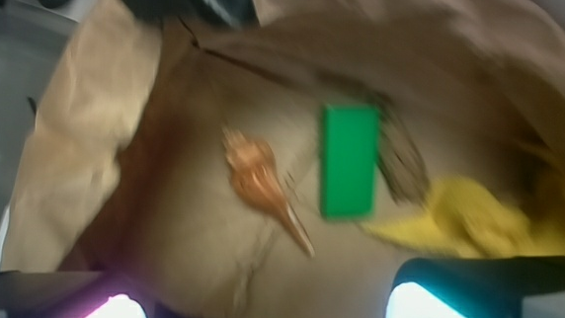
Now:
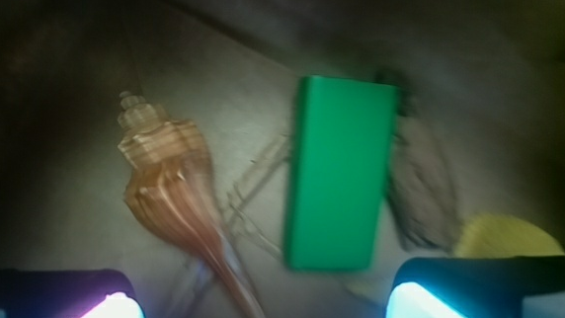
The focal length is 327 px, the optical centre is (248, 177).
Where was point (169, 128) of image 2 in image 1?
[254, 147]
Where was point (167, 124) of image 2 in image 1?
[252, 144]
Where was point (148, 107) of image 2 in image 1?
[239, 134]
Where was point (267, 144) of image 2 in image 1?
[305, 146]
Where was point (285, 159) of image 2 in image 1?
[318, 156]
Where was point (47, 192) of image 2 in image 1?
[177, 187]
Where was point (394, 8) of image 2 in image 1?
[375, 60]
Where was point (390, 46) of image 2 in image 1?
[376, 80]
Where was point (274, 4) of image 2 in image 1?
[302, 60]
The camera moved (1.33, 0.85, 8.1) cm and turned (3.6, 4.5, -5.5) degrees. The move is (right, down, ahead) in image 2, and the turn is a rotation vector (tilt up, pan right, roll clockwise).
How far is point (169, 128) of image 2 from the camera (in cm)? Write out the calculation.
Match in image 1: (254, 147)
Lens distortion: small
Corrected for the turn = (254, 147) rotated by (-3.6, -4.5, 5.5) degrees = (230, 167)
Shift in x = 230 − 169 = 61 px
Pixels from centre = 230 − 248 = -18 px
Depth = (focal length × move right − pixels from centre × move ahead) ÷ shift = (327 × 1.33 − (-18) × 8.1) ÷ 61 = (434.91 − (-145.8)) ÷ 61 = 580.71 ÷ 61 = 9.5 cm
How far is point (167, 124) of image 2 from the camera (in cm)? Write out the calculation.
Match in image 1: (252, 144)
Lens distortion: small
Corrected for the turn = (252, 144) rotated by (-3.6, -4.5, 5.5) degrees = (229, 164)
Shift in x = 229 − 167 = 62 px
Pixels from centre = 229 − 248 = -19 px
Depth = (focal length × move right − pixels from centre × move ahead) ÷ shift = (327 × 1.33 − (-19) × 8.1) ÷ 62 = (434.91 − (-153.9)) ÷ 62 = 588.81 ÷ 62 = 9.5 cm
